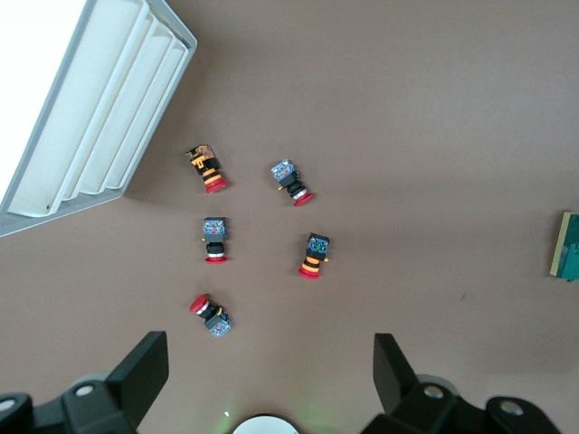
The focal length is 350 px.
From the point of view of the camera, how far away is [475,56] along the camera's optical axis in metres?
0.569

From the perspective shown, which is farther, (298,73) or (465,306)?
(465,306)

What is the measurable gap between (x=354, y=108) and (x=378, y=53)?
92mm

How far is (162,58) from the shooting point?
489 millimetres

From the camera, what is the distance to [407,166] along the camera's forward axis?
60.6 cm

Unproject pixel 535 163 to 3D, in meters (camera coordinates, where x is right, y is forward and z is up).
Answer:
(0.428, 0.612, 0.102)

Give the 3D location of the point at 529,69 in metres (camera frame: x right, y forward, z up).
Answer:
(0.394, 0.577, 0.252)

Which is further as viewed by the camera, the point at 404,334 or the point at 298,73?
the point at 404,334

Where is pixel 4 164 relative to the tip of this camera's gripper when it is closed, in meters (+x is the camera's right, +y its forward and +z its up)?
(-0.245, 0.144, 0.113)

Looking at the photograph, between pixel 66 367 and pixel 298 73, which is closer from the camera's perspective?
pixel 298 73

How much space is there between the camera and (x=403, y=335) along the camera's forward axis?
2.223 feet

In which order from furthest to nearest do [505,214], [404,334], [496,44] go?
[404,334], [505,214], [496,44]

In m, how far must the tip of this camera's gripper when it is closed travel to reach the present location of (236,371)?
0.577

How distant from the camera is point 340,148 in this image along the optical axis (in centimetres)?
59.5

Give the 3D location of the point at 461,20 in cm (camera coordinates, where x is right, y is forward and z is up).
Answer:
(27.1, 55.6, 32.2)

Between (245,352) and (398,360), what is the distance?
1.966 ft

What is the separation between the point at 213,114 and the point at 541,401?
862 mm

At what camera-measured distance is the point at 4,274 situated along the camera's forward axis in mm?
625

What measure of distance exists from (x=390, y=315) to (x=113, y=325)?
0.523 m

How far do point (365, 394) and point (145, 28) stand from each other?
0.722m

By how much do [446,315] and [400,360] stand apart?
0.617 meters

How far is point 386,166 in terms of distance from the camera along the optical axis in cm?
60.5

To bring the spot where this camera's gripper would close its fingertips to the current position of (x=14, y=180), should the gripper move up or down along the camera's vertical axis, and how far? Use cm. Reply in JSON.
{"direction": "up", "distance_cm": 9.9}

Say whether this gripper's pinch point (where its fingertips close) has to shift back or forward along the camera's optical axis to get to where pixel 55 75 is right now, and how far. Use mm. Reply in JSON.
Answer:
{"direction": "forward", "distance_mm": 129}

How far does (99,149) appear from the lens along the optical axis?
1.486 feet

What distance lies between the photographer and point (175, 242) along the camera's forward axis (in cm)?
62.2

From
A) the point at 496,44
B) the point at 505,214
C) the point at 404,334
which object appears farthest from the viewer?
the point at 404,334
